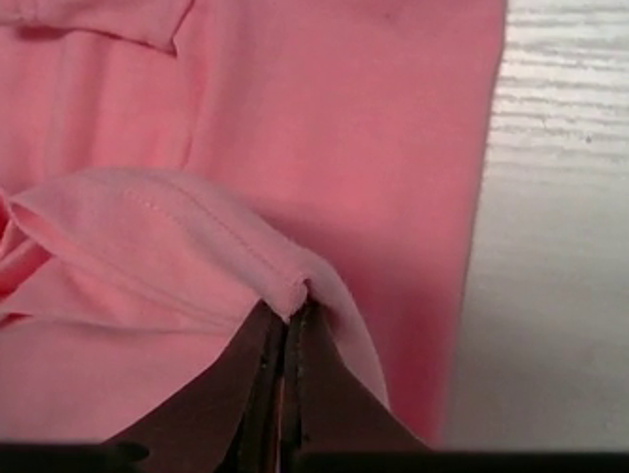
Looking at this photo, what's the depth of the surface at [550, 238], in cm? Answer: 23.0
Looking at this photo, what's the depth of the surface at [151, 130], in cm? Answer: 27.1
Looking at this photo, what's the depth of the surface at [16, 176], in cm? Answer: 29.0
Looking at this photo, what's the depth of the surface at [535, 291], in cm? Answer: 23.2
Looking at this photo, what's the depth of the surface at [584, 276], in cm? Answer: 22.7
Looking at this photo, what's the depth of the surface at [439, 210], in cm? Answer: 23.9
